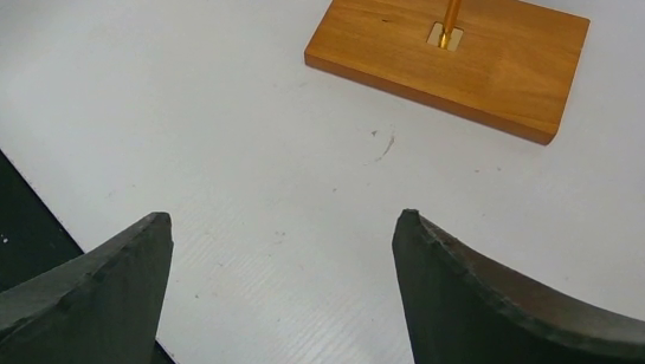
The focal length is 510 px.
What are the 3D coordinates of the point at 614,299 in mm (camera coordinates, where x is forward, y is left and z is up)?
(368, -201, -81)

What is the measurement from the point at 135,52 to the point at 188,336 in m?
0.27

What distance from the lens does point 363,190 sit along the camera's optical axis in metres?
0.41

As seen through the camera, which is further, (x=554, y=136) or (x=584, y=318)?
(x=554, y=136)

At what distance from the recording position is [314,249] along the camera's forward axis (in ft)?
1.28

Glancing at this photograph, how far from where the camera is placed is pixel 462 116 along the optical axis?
0.42 meters

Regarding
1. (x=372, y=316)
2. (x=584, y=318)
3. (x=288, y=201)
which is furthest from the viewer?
(x=288, y=201)

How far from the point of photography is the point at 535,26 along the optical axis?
43.6cm

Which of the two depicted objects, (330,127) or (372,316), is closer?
(372,316)

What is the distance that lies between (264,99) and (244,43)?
6.8cm

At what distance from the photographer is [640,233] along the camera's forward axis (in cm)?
38.6

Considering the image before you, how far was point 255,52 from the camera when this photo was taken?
1.526 ft

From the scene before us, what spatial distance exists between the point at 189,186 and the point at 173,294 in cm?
8.9

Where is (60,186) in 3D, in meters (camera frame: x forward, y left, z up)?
(0.420, 0.223, -0.004)

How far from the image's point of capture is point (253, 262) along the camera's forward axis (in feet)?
1.27

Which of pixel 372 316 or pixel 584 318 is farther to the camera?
pixel 372 316

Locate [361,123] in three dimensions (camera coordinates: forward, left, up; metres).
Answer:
(0.431, -0.032, 0.049)

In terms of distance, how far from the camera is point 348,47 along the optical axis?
0.44 metres

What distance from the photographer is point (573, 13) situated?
1.530 ft

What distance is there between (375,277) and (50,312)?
0.32 m

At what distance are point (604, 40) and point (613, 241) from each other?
183 mm

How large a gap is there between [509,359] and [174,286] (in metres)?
0.34

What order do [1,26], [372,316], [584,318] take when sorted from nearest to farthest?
[584,318]
[372,316]
[1,26]
